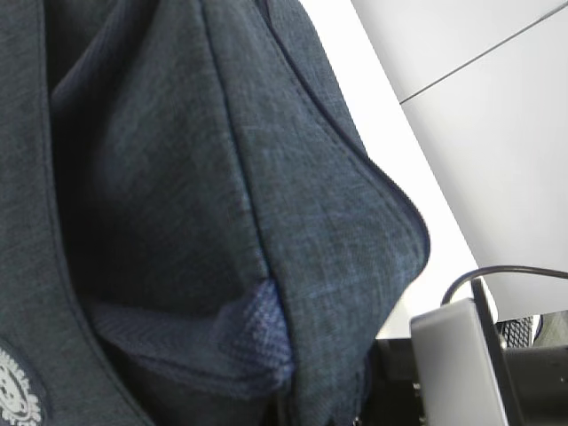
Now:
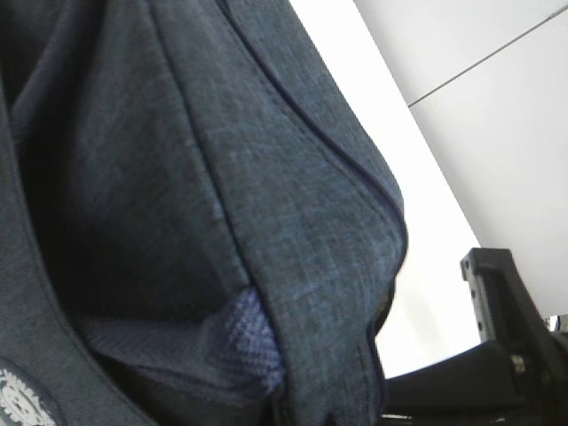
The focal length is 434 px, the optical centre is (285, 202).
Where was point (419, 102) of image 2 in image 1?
[411, 99]
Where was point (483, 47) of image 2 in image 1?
[476, 46]
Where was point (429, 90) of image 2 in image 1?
[422, 86]
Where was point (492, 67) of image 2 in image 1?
[484, 65]
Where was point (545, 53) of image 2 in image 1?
[538, 53]
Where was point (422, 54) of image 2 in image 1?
[415, 51]
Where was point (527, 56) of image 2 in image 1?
[520, 56]
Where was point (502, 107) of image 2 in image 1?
[494, 107]
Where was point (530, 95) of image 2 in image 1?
[521, 95]
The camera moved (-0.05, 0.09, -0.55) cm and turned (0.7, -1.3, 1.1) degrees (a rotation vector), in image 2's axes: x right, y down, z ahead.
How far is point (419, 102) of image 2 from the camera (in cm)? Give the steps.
Same point in image 1: (411, 99)
Lens distortion: small
Without the rotation = (411, 99) rotated by (-0.7, 1.3, -1.1) degrees = (419, 101)
Disparity in y = 101 - 102 = -1 px, too small to triangulate
Estimated depth ~ 59.8 cm
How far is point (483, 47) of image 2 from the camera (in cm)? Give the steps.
Same point in image 1: (476, 46)
Lens distortion: small
Without the rotation = (476, 46) rotated by (-0.7, 1.3, -1.1) degrees = (484, 47)
Disparity in x = 484 - 483 = 1 px, too small to triangulate
Estimated depth ~ 55.9 cm
